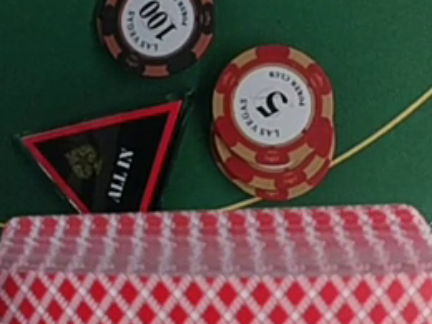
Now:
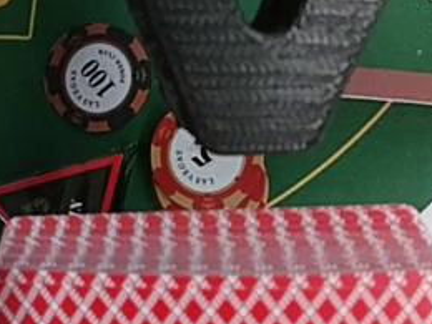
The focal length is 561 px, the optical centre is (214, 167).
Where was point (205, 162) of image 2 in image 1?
[271, 112]
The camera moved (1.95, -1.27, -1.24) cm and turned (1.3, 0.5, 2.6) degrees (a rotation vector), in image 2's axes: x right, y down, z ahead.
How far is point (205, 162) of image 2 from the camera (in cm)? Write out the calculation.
Same point in image 1: (271, 112)
Lens distortion: small
Without the rotation = (271, 112) rotated by (-1.3, -0.5, -2.6) degrees = (264, 122)
Disparity in x = 264 - 205 = 59 px
Pixels from centre = 264 - 214 = 50 px
Depth = (focal length · move right - pixels from centre · move ahead) / disparity = (561 · 1.95 - 50 · (-1.24)) / 59 = (1093.95 - (-62)) / 59 = 1155.95 / 59 = 19.6 cm
